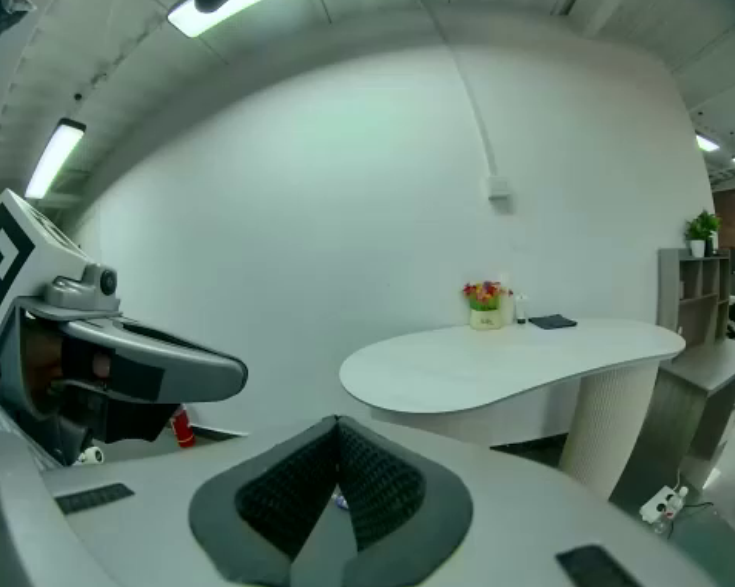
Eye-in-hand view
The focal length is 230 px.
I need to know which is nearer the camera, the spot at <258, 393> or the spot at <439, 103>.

the spot at <439, 103>

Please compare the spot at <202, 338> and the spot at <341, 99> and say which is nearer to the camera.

the spot at <341, 99>

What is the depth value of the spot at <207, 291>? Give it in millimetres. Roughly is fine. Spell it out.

one thousand one hundred sixty-one millimetres

